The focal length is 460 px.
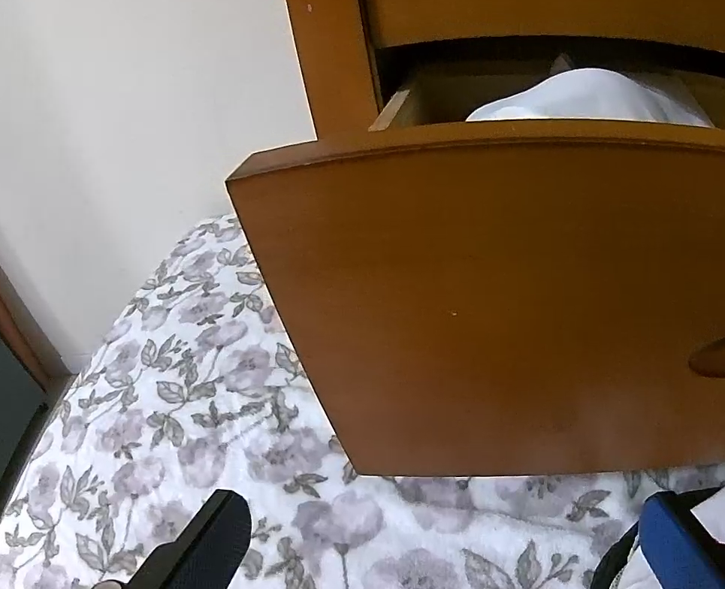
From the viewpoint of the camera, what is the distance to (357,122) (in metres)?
0.296

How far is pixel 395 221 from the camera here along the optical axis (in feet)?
0.387

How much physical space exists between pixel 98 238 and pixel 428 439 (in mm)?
1040

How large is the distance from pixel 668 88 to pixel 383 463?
0.343 metres

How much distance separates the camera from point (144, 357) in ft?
1.739

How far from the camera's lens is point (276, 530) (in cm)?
31.1

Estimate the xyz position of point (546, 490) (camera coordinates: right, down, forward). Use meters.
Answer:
(0.127, 0.136, 0.282)

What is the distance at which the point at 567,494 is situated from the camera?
0.275 m

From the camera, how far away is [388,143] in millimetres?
109

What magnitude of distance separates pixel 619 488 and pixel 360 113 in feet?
1.031

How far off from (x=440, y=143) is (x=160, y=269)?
70.5 cm

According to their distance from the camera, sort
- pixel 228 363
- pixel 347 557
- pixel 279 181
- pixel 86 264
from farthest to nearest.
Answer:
pixel 86 264, pixel 228 363, pixel 347 557, pixel 279 181

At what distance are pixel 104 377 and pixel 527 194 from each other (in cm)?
57.5

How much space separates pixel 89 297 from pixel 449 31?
116.2cm

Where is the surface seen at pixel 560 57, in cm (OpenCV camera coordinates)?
(14.4, -19.3, 30.4)

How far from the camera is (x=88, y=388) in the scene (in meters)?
0.518

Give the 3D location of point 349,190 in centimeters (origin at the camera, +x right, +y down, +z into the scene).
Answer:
(-0.4, -2.6, 11.5)

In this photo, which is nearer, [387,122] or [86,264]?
[387,122]

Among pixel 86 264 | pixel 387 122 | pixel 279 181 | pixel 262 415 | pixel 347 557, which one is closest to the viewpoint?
pixel 279 181

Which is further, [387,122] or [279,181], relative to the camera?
[387,122]

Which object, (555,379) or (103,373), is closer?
(555,379)

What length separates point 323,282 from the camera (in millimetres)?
135

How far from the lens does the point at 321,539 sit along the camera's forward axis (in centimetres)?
29.8
